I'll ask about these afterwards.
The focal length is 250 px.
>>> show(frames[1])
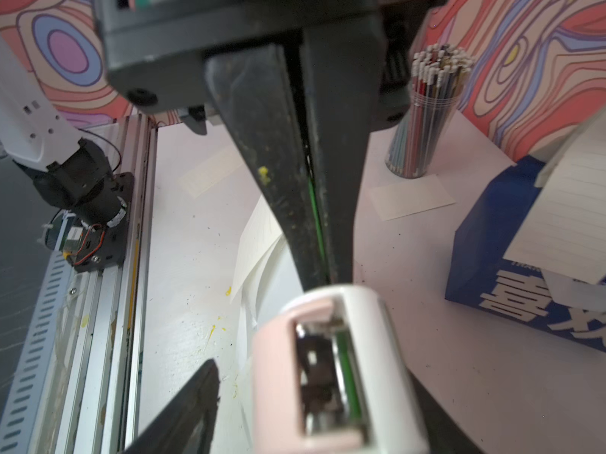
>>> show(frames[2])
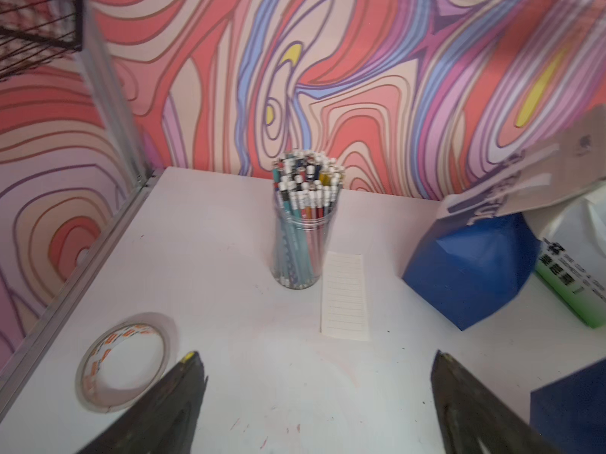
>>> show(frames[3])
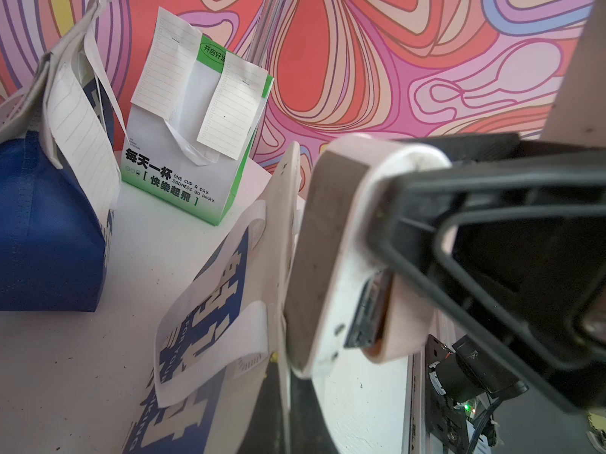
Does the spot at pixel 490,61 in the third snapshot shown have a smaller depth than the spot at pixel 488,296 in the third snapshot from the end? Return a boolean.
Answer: False
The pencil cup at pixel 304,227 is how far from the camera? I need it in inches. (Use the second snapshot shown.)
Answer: 11.7 inches.
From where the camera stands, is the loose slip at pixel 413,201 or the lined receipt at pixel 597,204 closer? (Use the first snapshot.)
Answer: The lined receipt.
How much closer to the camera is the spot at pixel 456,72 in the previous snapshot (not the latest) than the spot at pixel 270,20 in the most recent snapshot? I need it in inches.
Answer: 10.2 inches.
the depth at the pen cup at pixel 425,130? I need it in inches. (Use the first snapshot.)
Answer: 16.4 inches.
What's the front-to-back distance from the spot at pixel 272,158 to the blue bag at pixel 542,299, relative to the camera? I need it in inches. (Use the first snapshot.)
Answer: 8.3 inches.
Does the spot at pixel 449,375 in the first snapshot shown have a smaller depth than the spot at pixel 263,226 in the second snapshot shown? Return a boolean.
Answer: True
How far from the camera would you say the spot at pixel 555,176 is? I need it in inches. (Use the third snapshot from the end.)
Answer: 8.2 inches.
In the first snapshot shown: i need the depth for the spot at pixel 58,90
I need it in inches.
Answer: 21.9 inches.
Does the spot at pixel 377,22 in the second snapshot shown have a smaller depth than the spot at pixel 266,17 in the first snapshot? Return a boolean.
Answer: False
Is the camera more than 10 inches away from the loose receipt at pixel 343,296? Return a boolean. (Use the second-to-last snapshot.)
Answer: True
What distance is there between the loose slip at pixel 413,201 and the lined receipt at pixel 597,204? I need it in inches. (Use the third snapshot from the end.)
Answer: 10.5 inches.
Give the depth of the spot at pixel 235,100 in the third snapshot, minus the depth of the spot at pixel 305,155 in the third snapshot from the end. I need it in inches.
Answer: 12.7 inches.
